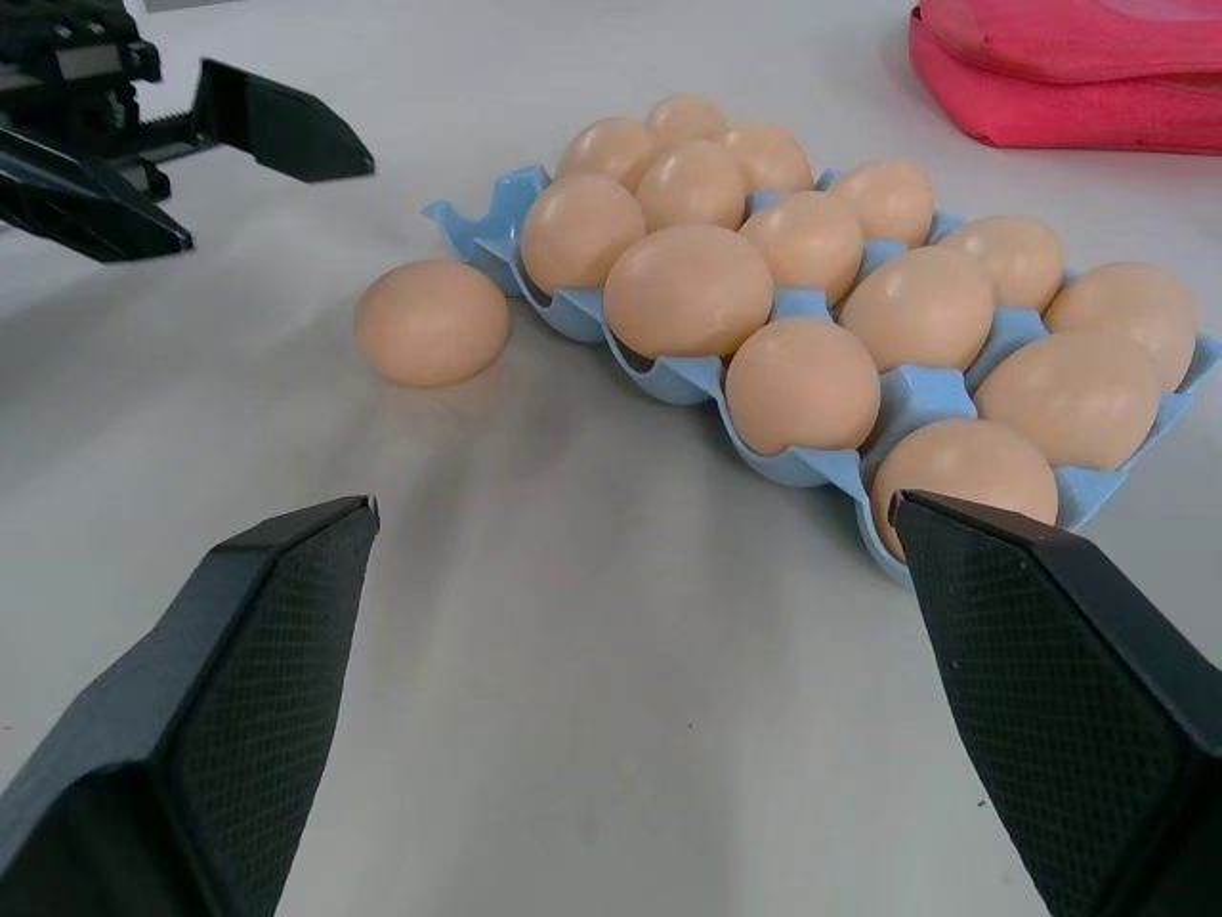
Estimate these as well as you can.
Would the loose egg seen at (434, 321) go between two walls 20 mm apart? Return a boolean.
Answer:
false
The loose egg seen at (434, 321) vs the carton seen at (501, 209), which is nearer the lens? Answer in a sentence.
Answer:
In this photo, of the loose egg seen at (434, 321) and the carton seen at (501, 209), the one closer to the camera is the loose egg.
